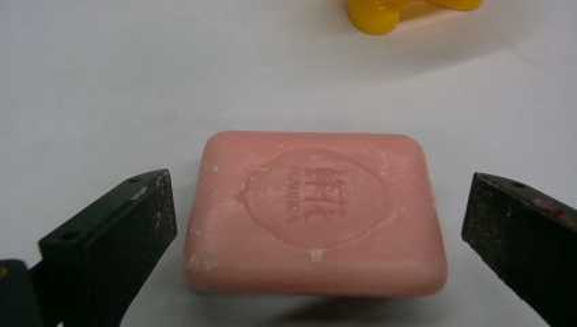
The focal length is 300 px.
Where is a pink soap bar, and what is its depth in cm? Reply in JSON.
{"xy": [315, 221], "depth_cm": 8.6}
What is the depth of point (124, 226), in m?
0.07
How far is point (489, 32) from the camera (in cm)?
17.2
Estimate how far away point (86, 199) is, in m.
0.12
